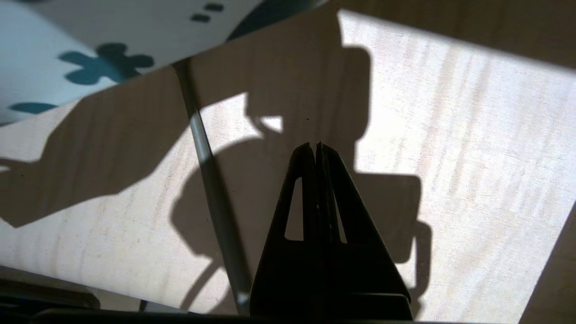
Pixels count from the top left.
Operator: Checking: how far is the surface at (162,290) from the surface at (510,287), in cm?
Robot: Best guess: 21.0 centimeters.
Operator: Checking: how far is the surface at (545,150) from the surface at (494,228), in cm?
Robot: Best guess: 4.9 centimeters.
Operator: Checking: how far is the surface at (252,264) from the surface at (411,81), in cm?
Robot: Best guess: 13.5 centimeters.
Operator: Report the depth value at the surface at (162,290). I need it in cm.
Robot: Estimated at 18.1 centimeters.
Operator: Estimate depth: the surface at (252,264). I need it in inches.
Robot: Its depth is about 6.8 inches.
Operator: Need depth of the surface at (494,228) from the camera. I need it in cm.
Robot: Looks like 16.3 centimeters.
